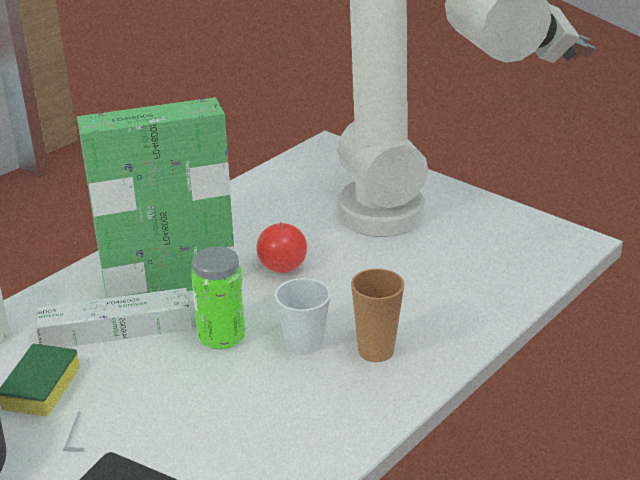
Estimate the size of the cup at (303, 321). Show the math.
Actual size ~ 9.7 cm
Edges: (303, 278), (303, 353)
Size in the image = 353 - 278 = 75 px
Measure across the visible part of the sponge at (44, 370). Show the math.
Actual size ~ 9.6 cm
Edges: (18, 411), (59, 347)
Size in the image = sqrt((59 - 18)**2 + (411 - 347)**2) = 76 px
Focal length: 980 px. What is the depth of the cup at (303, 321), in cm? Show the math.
Depth = focal length * actual size / size in the image = 980 * 9.7 / 75 = 126.7 cm
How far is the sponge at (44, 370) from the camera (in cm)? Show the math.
Depth = focal length * actual size / size in the image = 980 * 9.6 / 76 = 123.8 cm
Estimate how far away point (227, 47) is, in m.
4.66
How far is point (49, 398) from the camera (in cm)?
117.1
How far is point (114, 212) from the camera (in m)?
1.29
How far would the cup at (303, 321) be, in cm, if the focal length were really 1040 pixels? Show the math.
Depth = focal length * actual size / size in the image = 1040 * 9.7 / 75 = 134.5 cm
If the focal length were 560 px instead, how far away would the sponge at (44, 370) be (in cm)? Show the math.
Depth = focal length * actual size / size in the image = 560 * 9.6 / 76 = 70.7 cm
